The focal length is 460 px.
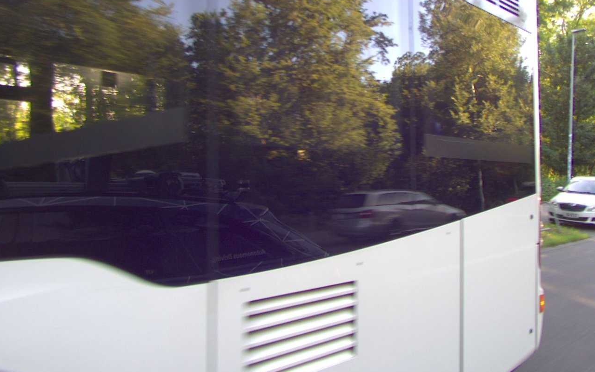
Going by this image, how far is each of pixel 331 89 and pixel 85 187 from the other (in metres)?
0.99

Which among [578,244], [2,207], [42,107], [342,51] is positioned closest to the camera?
[2,207]

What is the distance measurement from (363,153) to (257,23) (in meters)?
0.65

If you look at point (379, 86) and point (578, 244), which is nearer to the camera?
point (379, 86)

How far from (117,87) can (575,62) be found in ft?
90.1

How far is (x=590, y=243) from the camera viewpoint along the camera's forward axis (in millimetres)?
10509

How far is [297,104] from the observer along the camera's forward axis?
1.63m

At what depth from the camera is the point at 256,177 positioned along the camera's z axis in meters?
1.55

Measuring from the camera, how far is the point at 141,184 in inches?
49.6

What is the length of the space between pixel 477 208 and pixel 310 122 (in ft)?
54.7

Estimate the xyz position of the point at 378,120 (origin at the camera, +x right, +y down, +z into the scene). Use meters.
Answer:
(0.39, -0.31, 2.24)

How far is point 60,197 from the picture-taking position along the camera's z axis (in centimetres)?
113

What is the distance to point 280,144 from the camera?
1562mm

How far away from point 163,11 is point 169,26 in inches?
1.8

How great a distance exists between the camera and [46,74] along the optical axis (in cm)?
157

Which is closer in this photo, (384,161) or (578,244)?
(384,161)

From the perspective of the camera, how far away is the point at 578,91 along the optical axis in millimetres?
24396

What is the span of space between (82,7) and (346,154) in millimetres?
1022

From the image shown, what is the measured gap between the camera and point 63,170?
1.21 metres

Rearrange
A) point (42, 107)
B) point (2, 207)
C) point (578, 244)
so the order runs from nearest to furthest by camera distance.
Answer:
point (2, 207) → point (42, 107) → point (578, 244)

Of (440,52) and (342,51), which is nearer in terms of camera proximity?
(342,51)

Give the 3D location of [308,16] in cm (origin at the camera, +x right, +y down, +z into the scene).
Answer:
(4, -58, 162)

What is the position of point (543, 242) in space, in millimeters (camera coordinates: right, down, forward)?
(5382, 1193, 10059)
